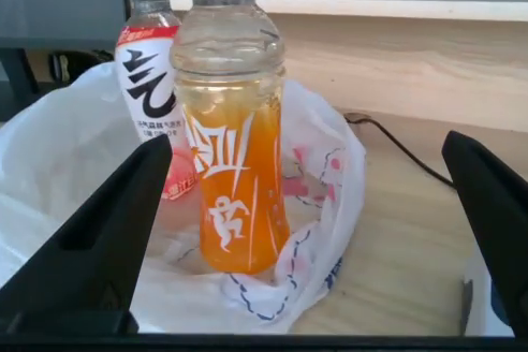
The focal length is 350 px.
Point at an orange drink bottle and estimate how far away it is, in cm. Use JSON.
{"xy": [226, 53], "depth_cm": 17.7}
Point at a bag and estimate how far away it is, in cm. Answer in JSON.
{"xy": [31, 174], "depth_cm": 25.8}
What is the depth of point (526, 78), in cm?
47.2
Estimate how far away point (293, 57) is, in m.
0.59
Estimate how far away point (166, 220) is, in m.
0.31
